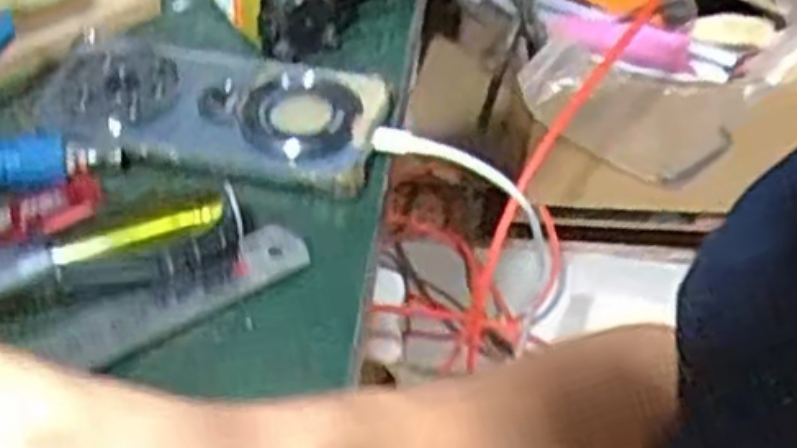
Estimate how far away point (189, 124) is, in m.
0.490
